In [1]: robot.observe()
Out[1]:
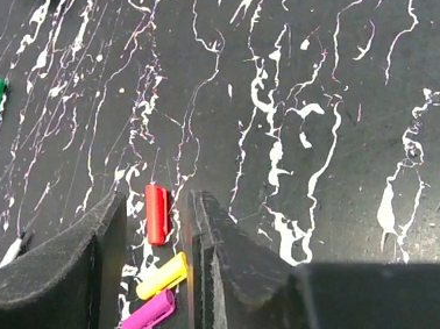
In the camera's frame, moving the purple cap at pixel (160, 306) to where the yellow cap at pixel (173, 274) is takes 1 cm to the right, 2 cm up and 0 cm forward.
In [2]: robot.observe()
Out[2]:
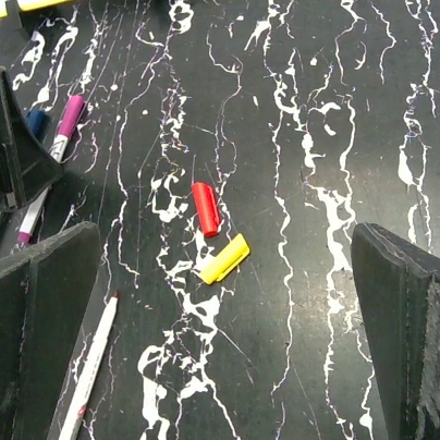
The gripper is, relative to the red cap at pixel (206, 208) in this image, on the right.
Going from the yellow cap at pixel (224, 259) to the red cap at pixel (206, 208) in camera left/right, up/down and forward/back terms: 1 cm to the left, 3 cm up and 2 cm forward.
